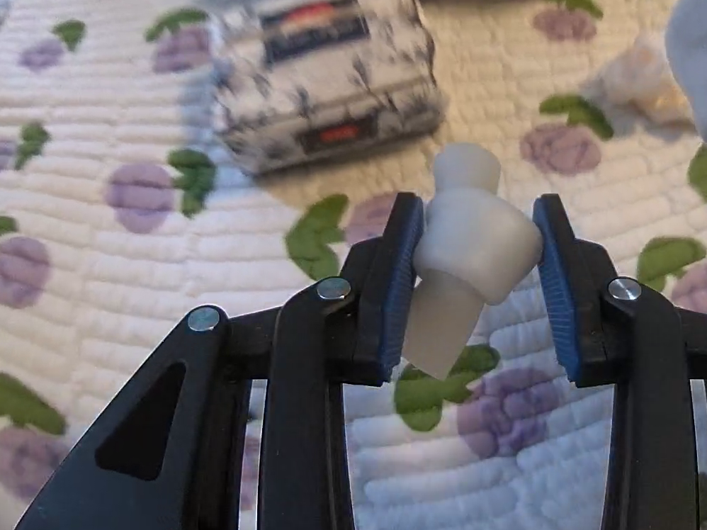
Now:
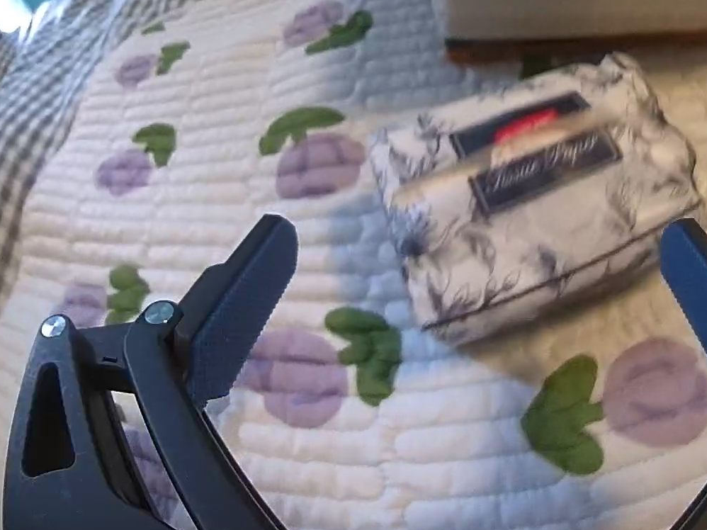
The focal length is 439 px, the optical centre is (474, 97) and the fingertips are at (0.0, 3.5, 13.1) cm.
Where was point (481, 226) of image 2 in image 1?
[265, 71]
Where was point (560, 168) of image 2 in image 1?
[325, 39]
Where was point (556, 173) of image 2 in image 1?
[321, 42]
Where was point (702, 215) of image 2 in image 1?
[432, 91]
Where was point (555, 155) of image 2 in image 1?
[323, 31]
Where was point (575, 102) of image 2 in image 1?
[350, 0]
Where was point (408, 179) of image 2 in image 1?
[228, 41]
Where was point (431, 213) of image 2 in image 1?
[236, 61]
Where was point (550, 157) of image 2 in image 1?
[320, 32]
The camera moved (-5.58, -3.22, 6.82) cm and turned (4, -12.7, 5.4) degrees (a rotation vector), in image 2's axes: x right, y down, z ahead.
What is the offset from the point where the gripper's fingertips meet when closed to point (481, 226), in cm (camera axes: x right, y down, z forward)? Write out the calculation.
Match in image 1: (265, 71)
Lens distortion: large, but it has little effect on this depth
Without the rotation = (265, 71) rotated by (-4, 12.7, -5.4) degrees = (375, 116)
Shift in y = 116 − 226 = -110 px
Pixels from centre = 116 − 97 = 19 px
Depth = (focal length × move down − pixels from centre × move ahead) / shift = (439 × (-3.22) − 19 × 6.82) / (-110) = (-1413.58 − 129.58) / (-110) = -1543.16 / (-110) = 14.0 cm
Right of the camera ≈ 0.2 cm
Down from the camera ≈ 4.3 cm
From the fingertips = (right, down, depth) − fingertips = (0.2, 4.3, 14.0) − (0.0, 3.5, 13.1) = (0.2, 0.8, 0.9) cm
If I closed now, would that point be between the fingertips? maybe
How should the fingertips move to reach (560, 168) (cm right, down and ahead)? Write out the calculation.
Match in image 1: (325, 39)
Lens distortion: too large to triangulate
Depth ≈ 14.2 cm
Right of the camera = (x − centre x) × depth / focal length = (560 − 474) × 14.2 / 439 = 2.8 cm
Down from the camera = (y − centre y) × depth / focal length = (168 − 97) × 14.2 / 439 = 2.3 cm
From the fingertips = (right, down, depth) − fingertips = (2.8, 2.3, 14.2) − (0.0, 3.5, 13.1) = (2.8, -1.2, 1.1) cm
If I closed now, would that point be between the fingertips? maybe
